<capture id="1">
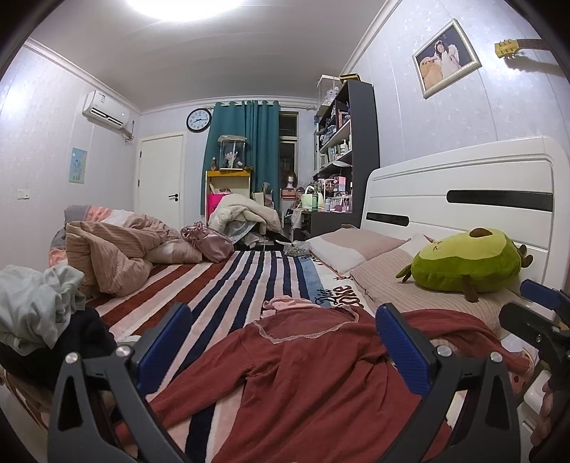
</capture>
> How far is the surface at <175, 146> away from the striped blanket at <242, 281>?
Somewhere around 3034 millimeters.
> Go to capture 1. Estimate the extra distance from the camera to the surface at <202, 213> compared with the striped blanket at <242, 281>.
by 2189 millimeters
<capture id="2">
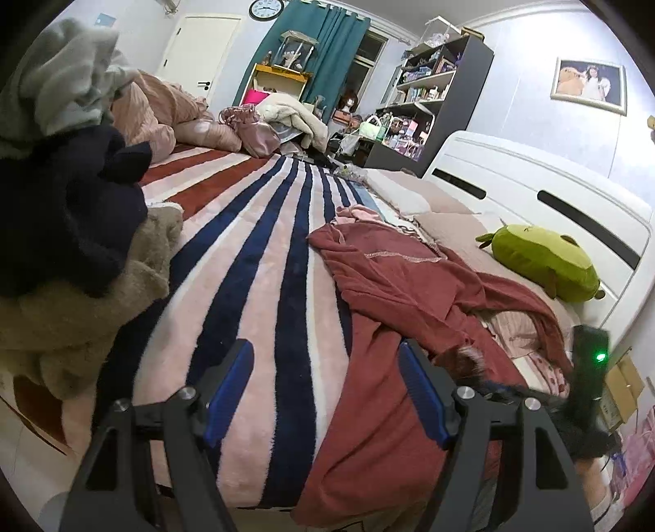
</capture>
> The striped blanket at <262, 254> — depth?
About 346 millimeters from the camera.
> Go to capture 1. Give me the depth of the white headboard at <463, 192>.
Approximately 649 millimeters.
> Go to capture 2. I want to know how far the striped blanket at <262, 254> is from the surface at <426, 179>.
Roughly 1500 millimeters in a straight line.
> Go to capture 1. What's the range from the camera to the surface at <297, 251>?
1394 millimeters from the camera.
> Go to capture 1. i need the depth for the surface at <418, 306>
About 466 millimeters from the camera.
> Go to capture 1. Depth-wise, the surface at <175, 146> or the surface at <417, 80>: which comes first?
Should be the surface at <417, 80>.
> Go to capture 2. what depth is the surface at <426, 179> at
Close to 1486 millimeters.
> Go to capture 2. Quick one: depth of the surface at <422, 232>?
Maybe 834 millimeters.
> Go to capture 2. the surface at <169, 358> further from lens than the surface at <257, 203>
no
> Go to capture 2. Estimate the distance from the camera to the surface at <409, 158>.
1497 millimeters or so.
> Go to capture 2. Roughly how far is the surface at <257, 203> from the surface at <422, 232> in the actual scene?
Around 582 millimeters.
